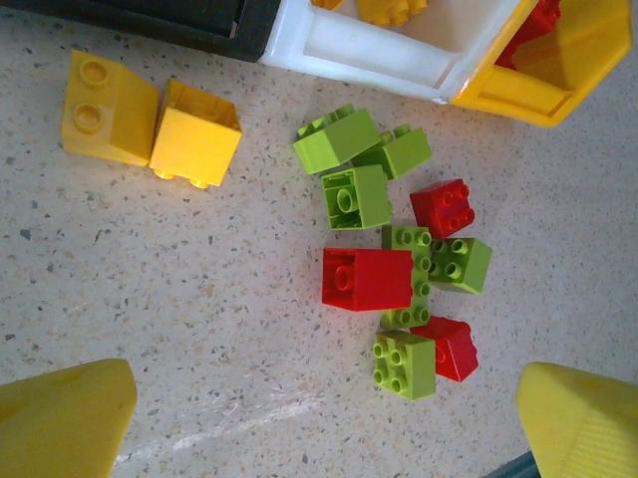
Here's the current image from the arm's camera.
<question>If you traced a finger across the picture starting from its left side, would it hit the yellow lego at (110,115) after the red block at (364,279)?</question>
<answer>no</answer>
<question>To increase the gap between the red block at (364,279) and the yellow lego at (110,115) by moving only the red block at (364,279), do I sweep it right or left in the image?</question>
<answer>right</answer>
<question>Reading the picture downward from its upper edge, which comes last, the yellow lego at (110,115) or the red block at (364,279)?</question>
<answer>the red block</answer>
